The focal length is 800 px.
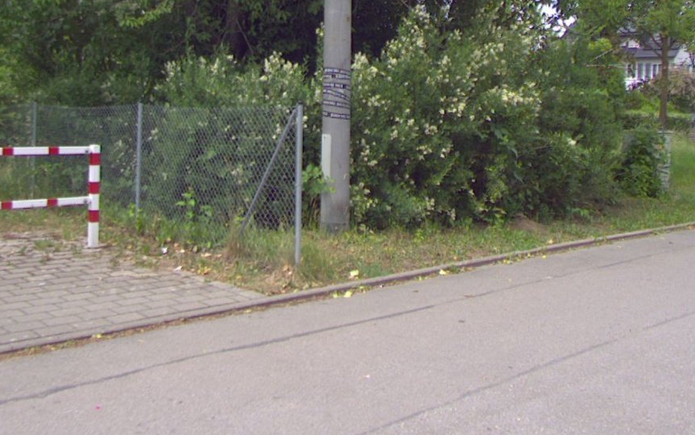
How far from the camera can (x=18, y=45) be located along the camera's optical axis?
11.3 m

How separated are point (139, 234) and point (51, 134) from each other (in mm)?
3448

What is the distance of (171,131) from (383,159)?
2.33 metres

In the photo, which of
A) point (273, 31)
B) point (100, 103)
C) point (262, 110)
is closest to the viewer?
point (262, 110)

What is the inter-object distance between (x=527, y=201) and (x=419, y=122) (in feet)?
7.14

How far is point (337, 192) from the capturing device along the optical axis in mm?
7838

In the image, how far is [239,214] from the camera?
330 inches

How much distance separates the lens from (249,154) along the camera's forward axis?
27.0ft

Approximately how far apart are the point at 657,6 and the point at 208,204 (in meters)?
13.8

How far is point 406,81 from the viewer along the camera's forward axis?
866cm

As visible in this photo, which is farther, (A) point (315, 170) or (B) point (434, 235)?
(B) point (434, 235)

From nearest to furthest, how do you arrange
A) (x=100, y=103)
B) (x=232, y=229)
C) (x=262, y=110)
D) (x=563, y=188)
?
(x=232, y=229), (x=262, y=110), (x=100, y=103), (x=563, y=188)

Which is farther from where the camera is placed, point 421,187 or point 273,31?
point 273,31

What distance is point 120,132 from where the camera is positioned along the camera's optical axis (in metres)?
9.67

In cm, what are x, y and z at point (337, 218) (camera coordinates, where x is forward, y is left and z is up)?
(786, 11, 0)

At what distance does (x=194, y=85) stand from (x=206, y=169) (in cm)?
95

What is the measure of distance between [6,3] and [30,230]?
5.23 metres

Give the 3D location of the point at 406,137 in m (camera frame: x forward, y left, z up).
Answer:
(8.68, -0.62, 0.83)

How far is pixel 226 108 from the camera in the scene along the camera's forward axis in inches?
325

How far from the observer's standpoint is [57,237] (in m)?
7.66

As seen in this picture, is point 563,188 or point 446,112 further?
point 563,188

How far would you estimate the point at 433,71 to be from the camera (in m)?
8.74

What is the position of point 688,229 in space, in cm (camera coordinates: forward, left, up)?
(1060, -428, -12)
